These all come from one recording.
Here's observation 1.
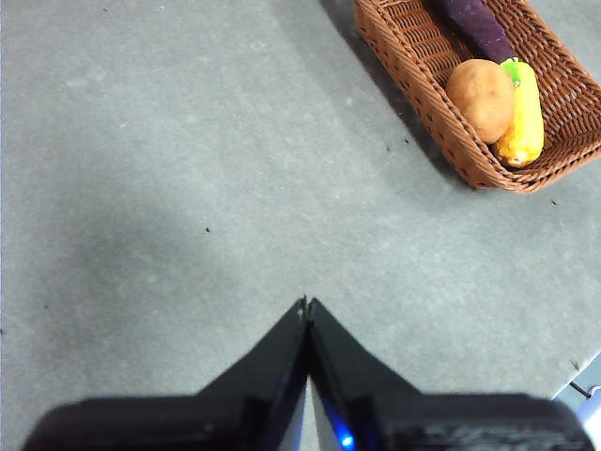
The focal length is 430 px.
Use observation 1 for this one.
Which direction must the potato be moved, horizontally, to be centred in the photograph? left
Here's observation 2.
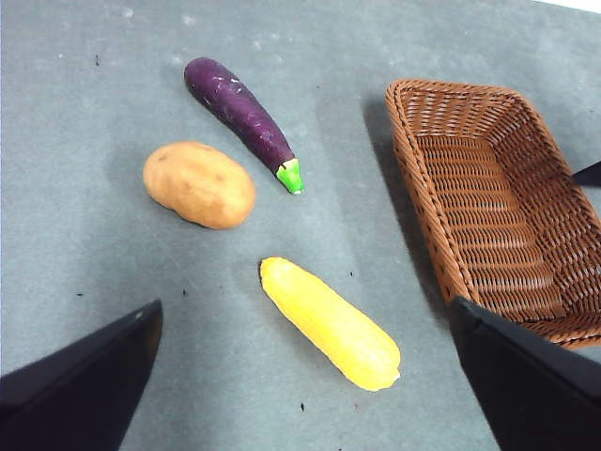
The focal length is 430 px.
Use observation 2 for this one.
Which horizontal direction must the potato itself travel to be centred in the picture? right
